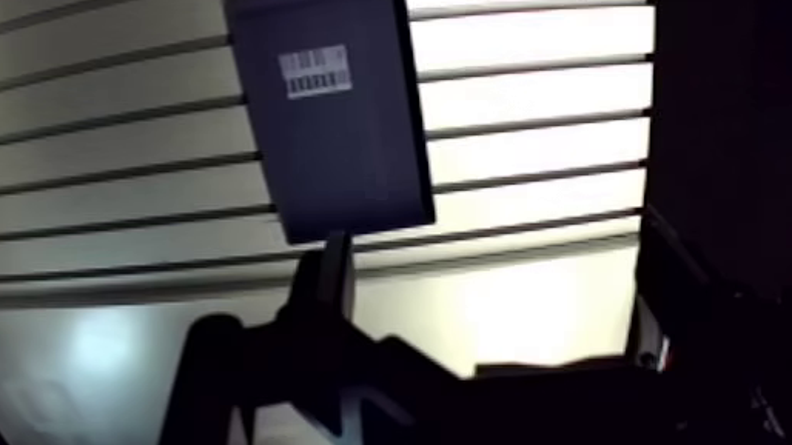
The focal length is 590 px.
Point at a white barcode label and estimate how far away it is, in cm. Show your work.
Pixel: (316, 74)
Endpoints: (284, 77), (347, 67)
Size in pixels = √((347 - 284)² + (77 - 67)²) = 64 px
Real size ≈ 4.8 cm
Depth = focal length × real size / size in pixels = 590 × 4.8 / 64 = 44.2 cm
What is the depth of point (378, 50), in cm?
44.1
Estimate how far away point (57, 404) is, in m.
0.584
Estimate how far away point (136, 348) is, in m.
0.549
